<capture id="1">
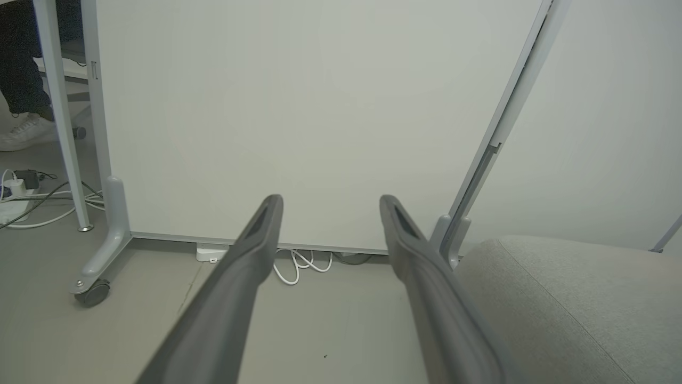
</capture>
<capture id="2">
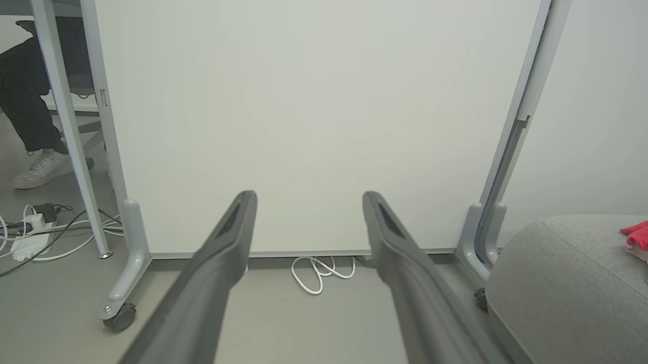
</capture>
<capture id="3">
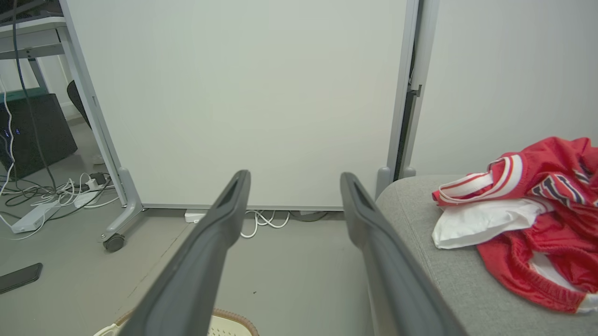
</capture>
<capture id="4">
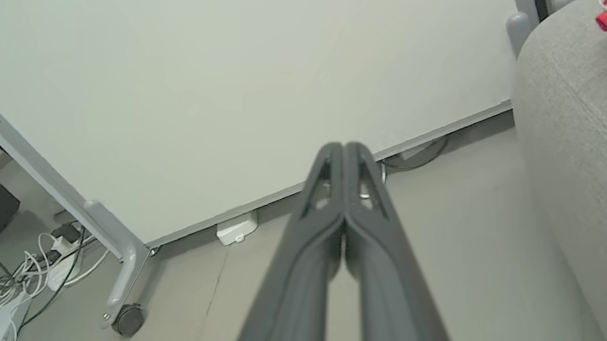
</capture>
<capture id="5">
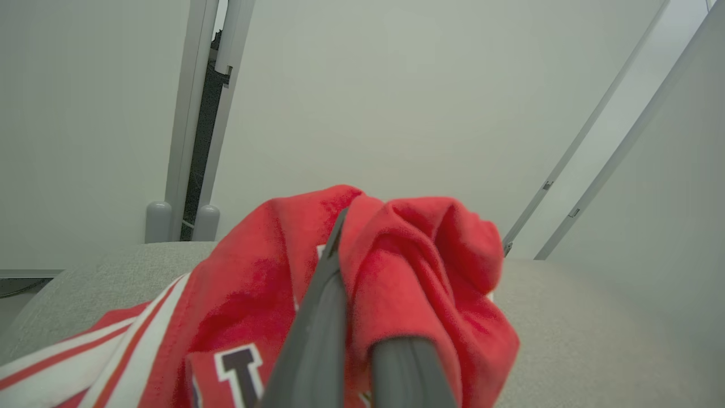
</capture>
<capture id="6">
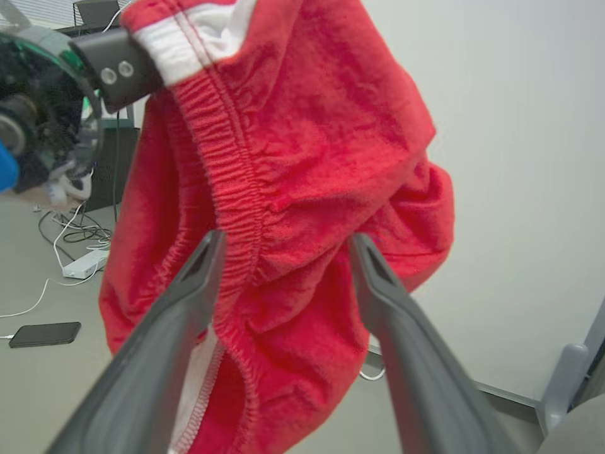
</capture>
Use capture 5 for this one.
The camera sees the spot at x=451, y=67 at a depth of 23.2 inches.
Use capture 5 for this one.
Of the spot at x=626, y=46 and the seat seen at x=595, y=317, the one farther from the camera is the spot at x=626, y=46.
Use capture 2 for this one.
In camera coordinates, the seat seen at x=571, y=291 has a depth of 17.8 inches.
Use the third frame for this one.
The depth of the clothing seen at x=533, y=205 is 9.9 inches.
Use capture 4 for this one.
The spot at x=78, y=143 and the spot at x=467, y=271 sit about 30.8 inches from each other.
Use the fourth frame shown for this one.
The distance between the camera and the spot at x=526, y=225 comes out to 25.4 inches.
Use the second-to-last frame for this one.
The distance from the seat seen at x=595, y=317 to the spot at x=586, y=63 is 28.2 inches.
